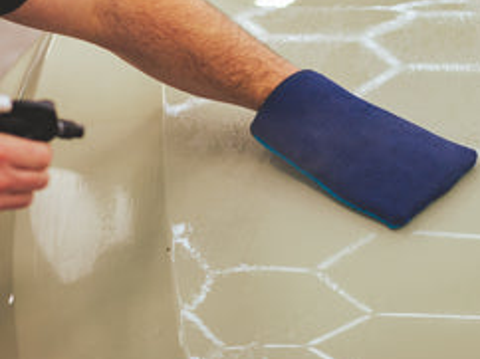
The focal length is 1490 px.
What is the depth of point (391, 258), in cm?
141.9
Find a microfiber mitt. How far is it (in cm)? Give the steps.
Position in the image: (358, 149)
Endpoints: (262, 106), (447, 189)
Apparent span = sqrt((447 - 262)^2 + (189 - 106)^2) = 203 px
Actual span ≈ 21.0 cm
Depth = focal length * actual span / apparent span = 1490 * 21.0 / 203 = 154.1 cm
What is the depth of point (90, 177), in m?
1.547
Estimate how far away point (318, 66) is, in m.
1.641
